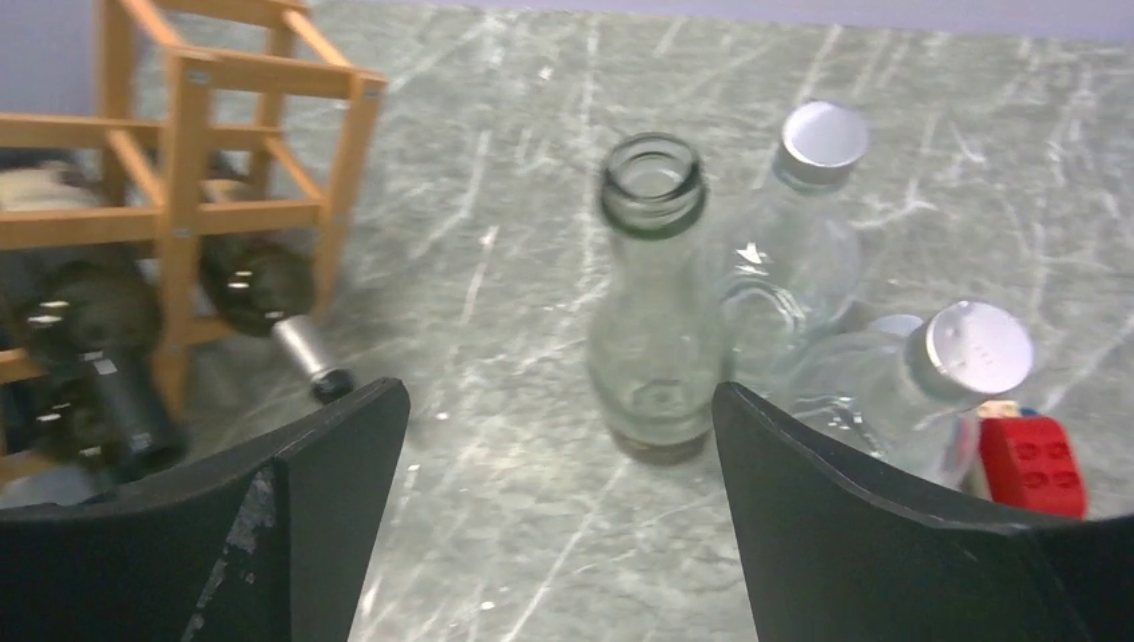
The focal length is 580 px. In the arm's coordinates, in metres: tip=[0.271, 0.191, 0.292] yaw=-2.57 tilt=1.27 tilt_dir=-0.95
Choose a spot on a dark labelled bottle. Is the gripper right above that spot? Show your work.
Dark labelled bottle: pixel (80, 310)
Spot straight below the gripper: (626, 499)
Offset right in the image ≈ -0.304 m
Offset up in the image ≈ 0.091 m
Image right, in the arm's axes = (cos(yaw), sin(yaw)) = (cos(-2.57), sin(-2.57)) = (-0.841, -0.541)
Image up, in the arm's axes = (-sin(yaw), cos(yaw)) = (0.541, -0.841)
Move = offset right × image right + offset up × image up = -0.304 × (-0.841, -0.541) + 0.091 × (0.541, -0.841) = (0.305, 0.088) m
Goal = tip + move = (0.271, 0.191) + (0.305, 0.088) = (0.576, 0.279) m
Distance to move = √(0.305² + 0.088²) = 0.317 m
Lined up (within 0.02 m)? 0.317 ≥ 0.02, so no
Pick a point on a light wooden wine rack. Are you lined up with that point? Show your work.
Light wooden wine rack: pixel (167, 224)
Spot straight below the gripper: (626, 499)
Offset right in the image ≈ -0.268 m
Offset up in the image ≈ 0.149 m
Image right, in the arm's axes = (cos(yaw), sin(yaw)) = (cos(-2.57), sin(-2.57)) = (-0.841, -0.541)
Image up, in the arm's axes = (-sin(yaw), cos(yaw)) = (0.541, -0.841)
Move = offset right × image right + offset up × image up = -0.268 × (-0.841, -0.541) + 0.149 × (0.541, -0.841) = (0.306, 0.020) m
Goal = tip + move = (0.271, 0.191) + (0.306, 0.020) = (0.577, 0.211) m
Distance to move = √(0.306² + 0.020²) = 0.307 m
Lined up (within 0.02 m)? 0.307 ≥ 0.02, so no
